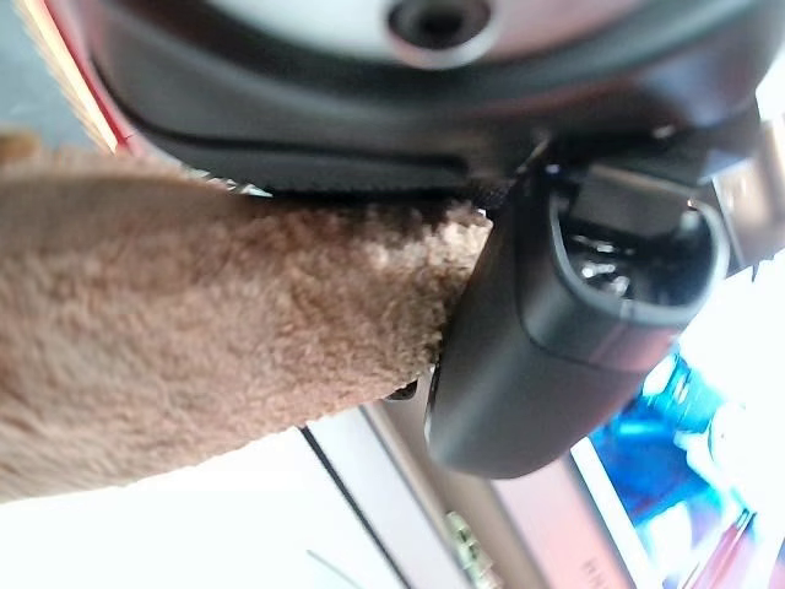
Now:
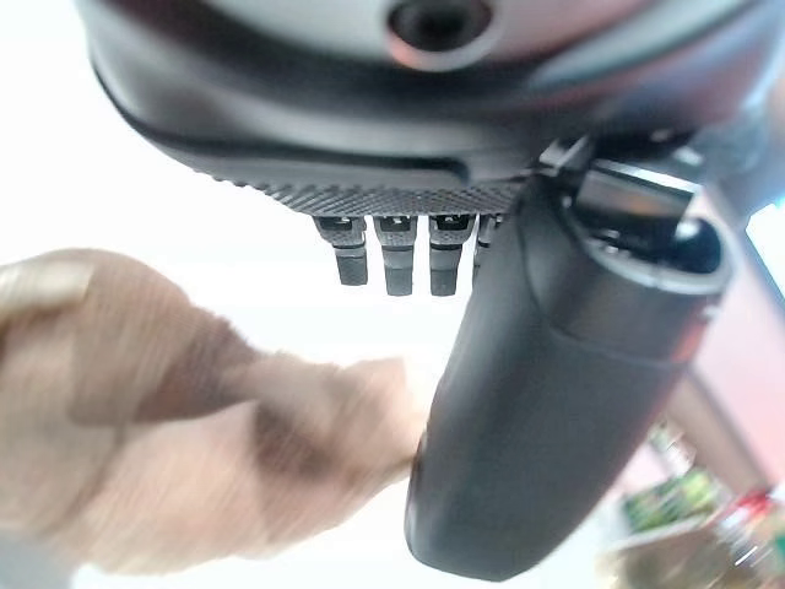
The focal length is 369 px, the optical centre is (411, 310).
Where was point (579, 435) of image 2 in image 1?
on the gripper
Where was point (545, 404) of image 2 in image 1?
on the gripper
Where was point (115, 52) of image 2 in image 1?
on the gripper
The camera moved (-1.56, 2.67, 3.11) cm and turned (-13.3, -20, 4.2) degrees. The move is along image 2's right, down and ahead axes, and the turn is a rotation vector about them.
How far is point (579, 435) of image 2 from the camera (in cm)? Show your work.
Same point in image 1: it moves with the camera, so can't triangulate
Depth by eye: about 6.3 cm
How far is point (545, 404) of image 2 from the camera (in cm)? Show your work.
Same point in image 1: it moves with the camera, so can't triangulate
Depth by eye: about 6.1 cm
